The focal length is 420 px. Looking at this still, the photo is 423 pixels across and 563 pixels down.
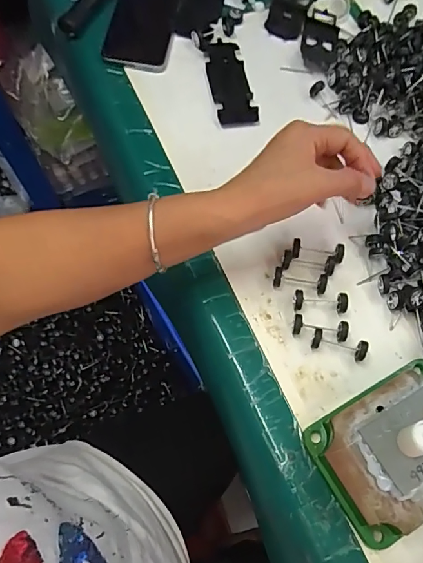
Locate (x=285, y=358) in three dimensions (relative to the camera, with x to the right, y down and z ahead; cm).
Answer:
(7.3, 7.7, 39.3)

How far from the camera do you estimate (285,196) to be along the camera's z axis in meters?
0.341

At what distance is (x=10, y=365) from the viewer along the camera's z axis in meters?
1.100

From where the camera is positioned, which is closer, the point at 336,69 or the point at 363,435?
the point at 363,435

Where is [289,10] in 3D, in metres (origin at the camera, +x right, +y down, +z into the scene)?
(0.110, -0.342, 0.617)

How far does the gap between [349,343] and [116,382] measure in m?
0.746

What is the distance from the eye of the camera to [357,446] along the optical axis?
317 mm

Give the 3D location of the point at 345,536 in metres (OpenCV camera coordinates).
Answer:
(0.113, 0.217, 0.312)

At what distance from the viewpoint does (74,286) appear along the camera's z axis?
0.359 meters

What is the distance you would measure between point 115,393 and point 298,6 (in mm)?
820

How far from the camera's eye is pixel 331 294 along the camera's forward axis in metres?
0.420

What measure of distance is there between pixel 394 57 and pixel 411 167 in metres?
0.158

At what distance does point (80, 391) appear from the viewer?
0.990 meters

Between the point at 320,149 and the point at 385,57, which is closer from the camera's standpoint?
the point at 320,149

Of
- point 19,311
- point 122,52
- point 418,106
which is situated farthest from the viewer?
point 122,52

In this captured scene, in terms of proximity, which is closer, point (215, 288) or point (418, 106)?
point (215, 288)

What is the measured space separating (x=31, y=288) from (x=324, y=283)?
0.259m

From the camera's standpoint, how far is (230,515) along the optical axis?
3.371 feet

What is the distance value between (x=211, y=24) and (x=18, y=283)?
1.418ft

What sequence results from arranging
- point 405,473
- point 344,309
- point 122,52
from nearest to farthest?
1. point 405,473
2. point 344,309
3. point 122,52

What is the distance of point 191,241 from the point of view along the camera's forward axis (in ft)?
1.181

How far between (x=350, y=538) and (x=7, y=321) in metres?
0.329

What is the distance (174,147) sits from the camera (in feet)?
1.761
